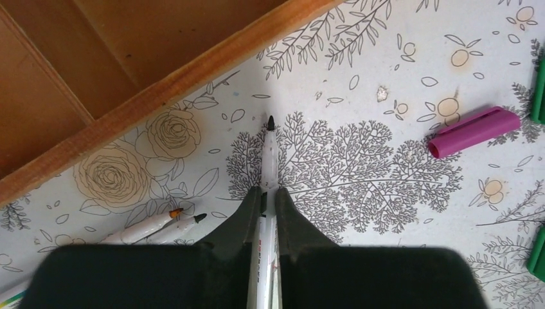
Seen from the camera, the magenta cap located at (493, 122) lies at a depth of 14 cm.
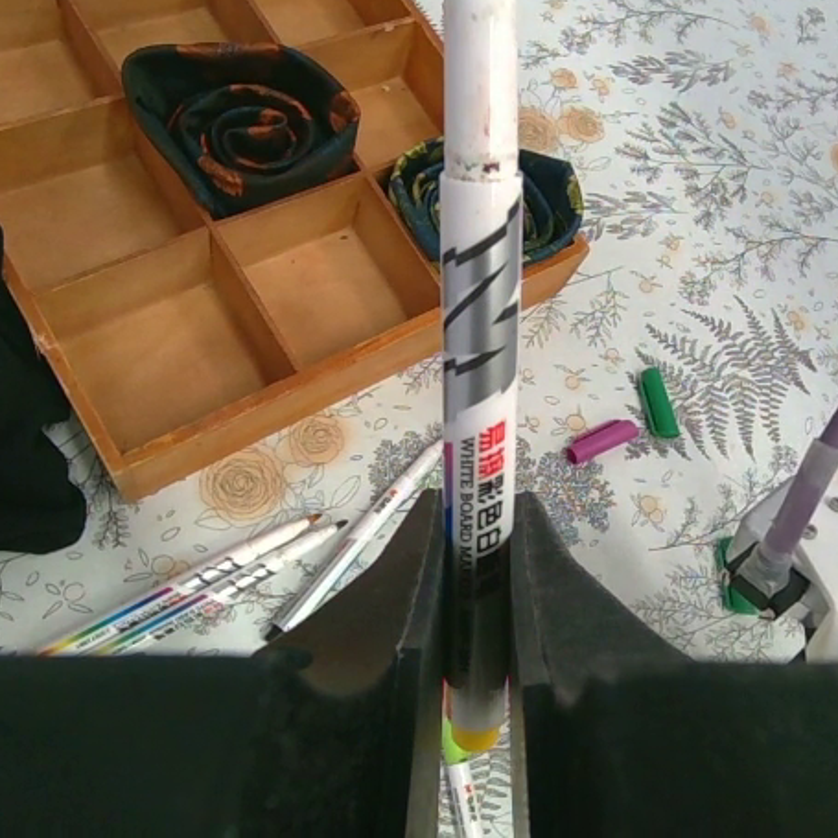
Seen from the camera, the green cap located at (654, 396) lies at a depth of 45 cm.
